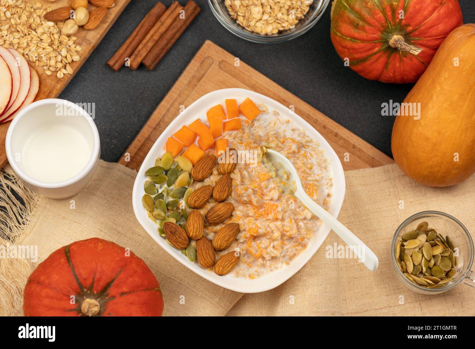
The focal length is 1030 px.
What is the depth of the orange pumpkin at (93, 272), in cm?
74.9
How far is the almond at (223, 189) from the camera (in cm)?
78.7
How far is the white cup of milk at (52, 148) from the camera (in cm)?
79.4
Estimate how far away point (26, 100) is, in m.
0.830
